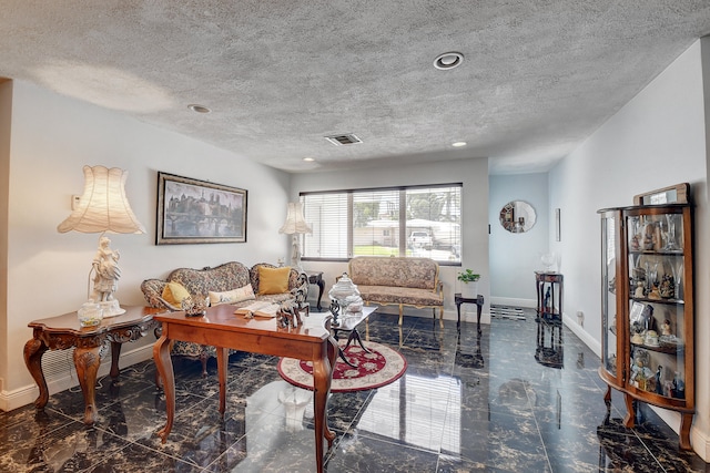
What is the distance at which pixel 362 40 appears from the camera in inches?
77.1

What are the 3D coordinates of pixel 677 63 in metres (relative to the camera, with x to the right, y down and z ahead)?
(2.27, -1.22, 2.19)

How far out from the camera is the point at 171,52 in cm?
210

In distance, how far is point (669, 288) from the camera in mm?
2117

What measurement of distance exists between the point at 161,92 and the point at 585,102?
3.84m

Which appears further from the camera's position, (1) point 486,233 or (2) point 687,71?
(1) point 486,233

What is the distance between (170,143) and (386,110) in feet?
8.65

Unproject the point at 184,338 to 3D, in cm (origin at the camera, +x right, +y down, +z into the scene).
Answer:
(-109, 66, 199)

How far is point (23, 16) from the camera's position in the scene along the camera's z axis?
174 cm

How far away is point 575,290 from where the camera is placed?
14.5 ft

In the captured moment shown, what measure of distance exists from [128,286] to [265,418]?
7.01 ft

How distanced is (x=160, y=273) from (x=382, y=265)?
3276 millimetres

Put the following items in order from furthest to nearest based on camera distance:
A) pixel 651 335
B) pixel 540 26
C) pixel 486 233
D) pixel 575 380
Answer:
pixel 486 233 > pixel 575 380 > pixel 651 335 > pixel 540 26

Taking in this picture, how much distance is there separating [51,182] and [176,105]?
48.9 inches

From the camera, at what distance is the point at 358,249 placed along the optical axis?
5.84 metres

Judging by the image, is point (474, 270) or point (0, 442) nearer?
point (0, 442)

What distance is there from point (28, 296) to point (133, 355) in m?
1.11

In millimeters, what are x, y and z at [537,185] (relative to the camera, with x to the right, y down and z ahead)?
(3533, -988, 6008)

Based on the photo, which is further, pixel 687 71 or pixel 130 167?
pixel 130 167

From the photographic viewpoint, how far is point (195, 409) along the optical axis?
7.99ft

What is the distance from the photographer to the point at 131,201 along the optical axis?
334cm

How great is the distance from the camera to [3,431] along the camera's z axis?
2.15 meters

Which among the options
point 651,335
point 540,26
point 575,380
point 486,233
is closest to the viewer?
point 540,26
